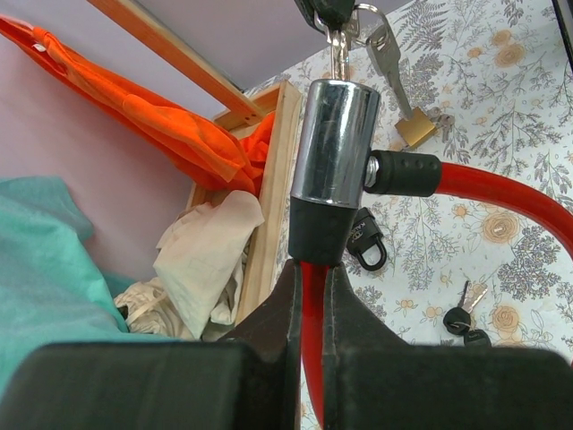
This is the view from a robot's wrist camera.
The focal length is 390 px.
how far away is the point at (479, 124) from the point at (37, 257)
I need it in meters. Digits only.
0.648
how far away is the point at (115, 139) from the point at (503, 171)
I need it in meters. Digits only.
0.692
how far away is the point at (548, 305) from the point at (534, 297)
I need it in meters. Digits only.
0.015
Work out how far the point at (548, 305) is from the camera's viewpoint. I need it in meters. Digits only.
0.362
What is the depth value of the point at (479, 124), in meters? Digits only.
0.499
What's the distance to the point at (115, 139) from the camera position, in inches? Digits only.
30.8
